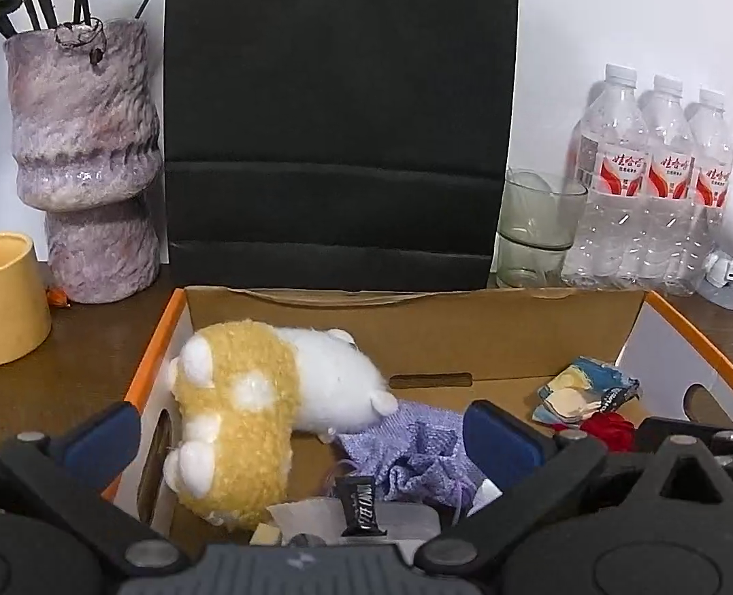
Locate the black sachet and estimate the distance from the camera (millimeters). (360, 508), 188 mm
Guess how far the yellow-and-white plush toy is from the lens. 226 mm
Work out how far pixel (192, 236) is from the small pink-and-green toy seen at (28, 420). Small pink-and-green toy not visible
